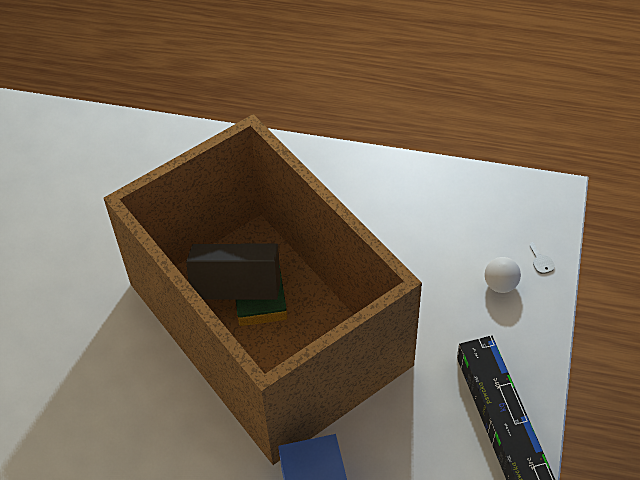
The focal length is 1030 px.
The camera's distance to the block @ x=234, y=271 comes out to 3.8 feet.
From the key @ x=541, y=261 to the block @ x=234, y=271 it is 1.2 feet.
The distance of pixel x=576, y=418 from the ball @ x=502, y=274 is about 2.3 feet.
